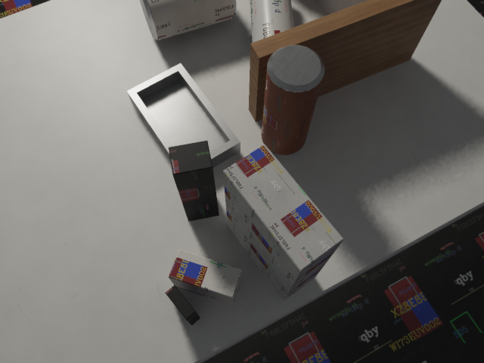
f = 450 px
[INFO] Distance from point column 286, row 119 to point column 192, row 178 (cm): 11.9
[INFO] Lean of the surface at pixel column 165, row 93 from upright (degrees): 90
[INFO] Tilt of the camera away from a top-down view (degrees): 23
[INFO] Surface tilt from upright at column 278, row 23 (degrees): 80
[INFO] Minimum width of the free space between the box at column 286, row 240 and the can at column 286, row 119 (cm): 6.5
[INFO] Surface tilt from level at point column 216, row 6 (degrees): 72
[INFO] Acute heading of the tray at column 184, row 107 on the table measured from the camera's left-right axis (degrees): 56
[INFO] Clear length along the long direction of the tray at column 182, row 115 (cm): 11.4
